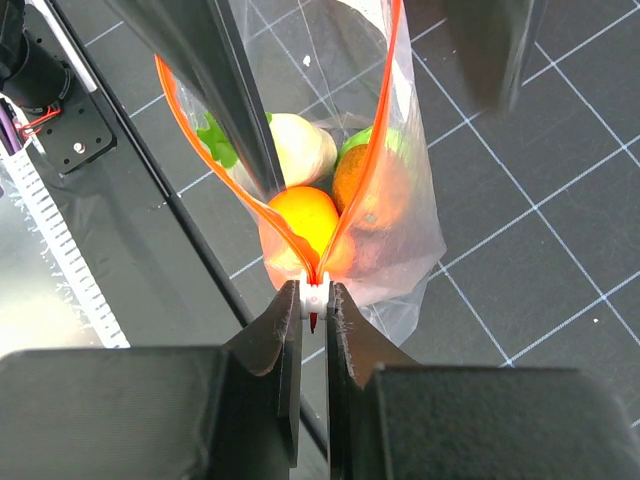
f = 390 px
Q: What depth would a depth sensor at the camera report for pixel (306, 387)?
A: 37 cm
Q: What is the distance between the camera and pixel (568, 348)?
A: 36 cm
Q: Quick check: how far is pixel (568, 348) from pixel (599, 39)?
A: 31 cm
